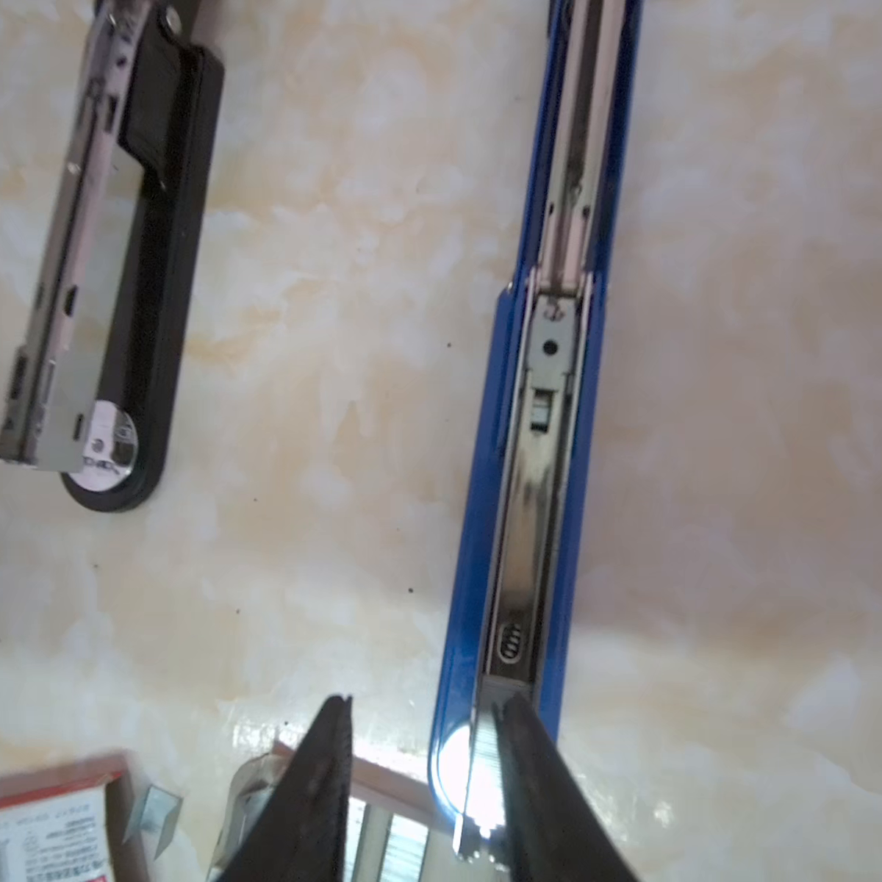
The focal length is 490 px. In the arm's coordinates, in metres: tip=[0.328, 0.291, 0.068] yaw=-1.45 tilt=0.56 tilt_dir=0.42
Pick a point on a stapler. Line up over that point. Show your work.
Stapler: at (85, 424)
Going straight down, the gripper lands at: (449, 636)
Offset right in the image ≈ -0.110 m
Offset up in the image ≈ 0.060 m
Image right, in the arm's axes = (cos(yaw), sin(yaw)) = (cos(-1.45), sin(-1.45)) = (0.121, -0.993)
Image up, in the arm's axes = (-sin(yaw), cos(yaw)) = (0.993, 0.121)
Move = offset right × image right + offset up × image up = -0.110 × (0.121, -0.993) + 0.060 × (0.993, 0.121) = (0.046, 0.116) m
Goal = tip + move = (0.328, 0.291) + (0.046, 0.116) = (0.374, 0.407) m
Distance to move = √(0.046² + 0.116²) = 0.125 m
Already lined up (within 0.02 m)? 0.125 ≥ 0.02, so no
